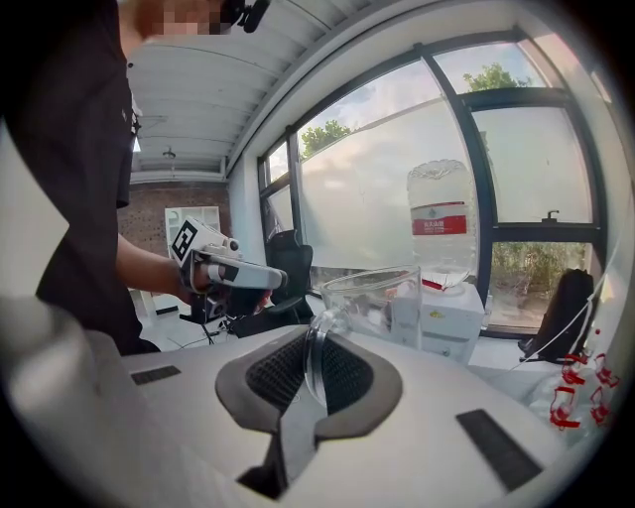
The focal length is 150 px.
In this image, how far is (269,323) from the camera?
1.056 m

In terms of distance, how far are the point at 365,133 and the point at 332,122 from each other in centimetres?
44.5

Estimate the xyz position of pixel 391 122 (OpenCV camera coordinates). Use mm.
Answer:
(598, -1033, 909)

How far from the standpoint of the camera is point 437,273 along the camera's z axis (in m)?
0.447

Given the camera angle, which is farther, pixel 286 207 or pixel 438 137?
pixel 286 207

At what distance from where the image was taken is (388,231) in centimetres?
113.4

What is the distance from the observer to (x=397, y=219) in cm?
106.6

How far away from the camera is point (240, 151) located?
2144mm

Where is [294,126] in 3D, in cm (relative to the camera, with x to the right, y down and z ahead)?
(-29.3, -163.6, 162.4)

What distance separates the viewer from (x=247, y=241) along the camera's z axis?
2.426 meters

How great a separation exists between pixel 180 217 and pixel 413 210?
334.6 cm

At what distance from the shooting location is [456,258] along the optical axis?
0.390 metres

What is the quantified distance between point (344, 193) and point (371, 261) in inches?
26.60

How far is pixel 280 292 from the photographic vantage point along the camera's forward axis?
1.317 metres

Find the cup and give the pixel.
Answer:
(382, 297)

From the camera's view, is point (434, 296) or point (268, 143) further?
point (268, 143)

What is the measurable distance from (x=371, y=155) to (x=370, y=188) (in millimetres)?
285

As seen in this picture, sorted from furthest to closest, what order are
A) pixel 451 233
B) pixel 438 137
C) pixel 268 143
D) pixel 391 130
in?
pixel 268 143, pixel 391 130, pixel 438 137, pixel 451 233
